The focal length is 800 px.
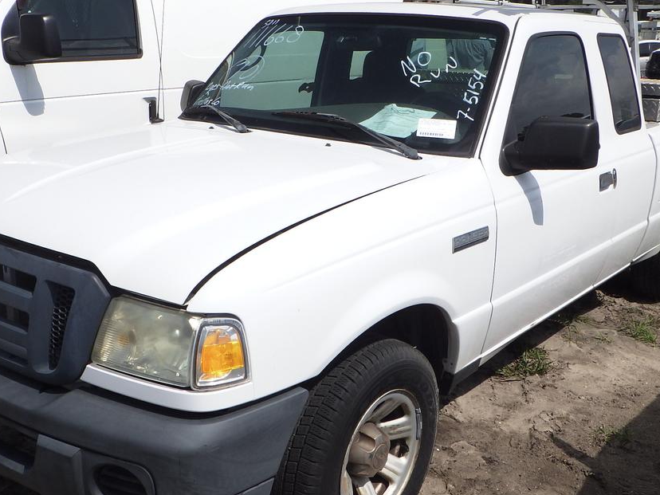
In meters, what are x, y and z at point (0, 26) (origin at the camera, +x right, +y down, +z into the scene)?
(-1.90, -1.27, 4.52)

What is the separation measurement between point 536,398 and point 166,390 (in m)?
2.48

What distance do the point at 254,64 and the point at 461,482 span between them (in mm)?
2153

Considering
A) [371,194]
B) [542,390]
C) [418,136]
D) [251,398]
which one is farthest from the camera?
[542,390]

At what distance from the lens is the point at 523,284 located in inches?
133

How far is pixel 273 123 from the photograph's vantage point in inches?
137

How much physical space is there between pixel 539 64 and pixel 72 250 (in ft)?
7.42

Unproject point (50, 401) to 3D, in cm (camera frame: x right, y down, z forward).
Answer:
(-79, 44, 224)

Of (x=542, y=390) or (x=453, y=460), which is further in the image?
(x=542, y=390)

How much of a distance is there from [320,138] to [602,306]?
2902 mm

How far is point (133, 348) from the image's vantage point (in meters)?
2.17

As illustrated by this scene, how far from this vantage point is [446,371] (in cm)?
314

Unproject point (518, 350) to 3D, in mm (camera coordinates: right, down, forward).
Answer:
(1078, 589, 4602)

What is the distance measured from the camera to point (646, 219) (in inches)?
175

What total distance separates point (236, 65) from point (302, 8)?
0.45m

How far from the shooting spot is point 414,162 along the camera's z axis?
303 cm

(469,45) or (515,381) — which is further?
(515,381)

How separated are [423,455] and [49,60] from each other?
10.8 ft

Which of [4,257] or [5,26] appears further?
[5,26]

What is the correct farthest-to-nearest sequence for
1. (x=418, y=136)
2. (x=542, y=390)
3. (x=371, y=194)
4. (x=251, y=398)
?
(x=542, y=390) → (x=418, y=136) → (x=371, y=194) → (x=251, y=398)

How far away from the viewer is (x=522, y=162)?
10.3 feet

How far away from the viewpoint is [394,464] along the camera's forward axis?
2.89 metres

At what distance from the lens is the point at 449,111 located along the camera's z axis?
128 inches
